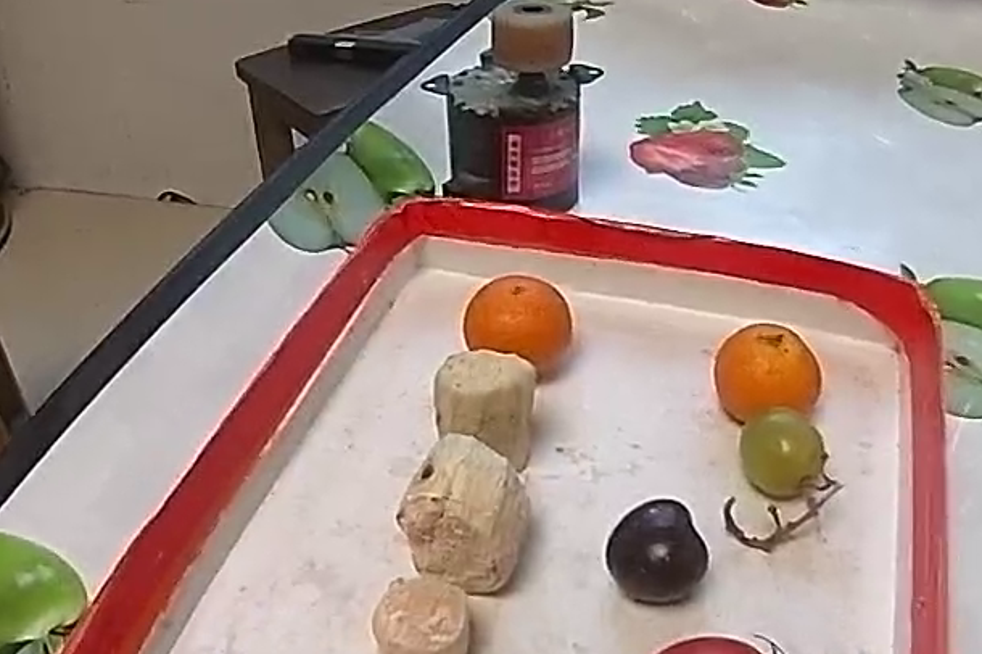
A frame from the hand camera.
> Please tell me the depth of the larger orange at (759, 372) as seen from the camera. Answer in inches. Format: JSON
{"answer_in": 12.2}
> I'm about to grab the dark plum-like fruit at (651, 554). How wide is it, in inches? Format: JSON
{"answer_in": 1.0}
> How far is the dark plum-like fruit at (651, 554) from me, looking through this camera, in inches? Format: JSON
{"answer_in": 10.3}
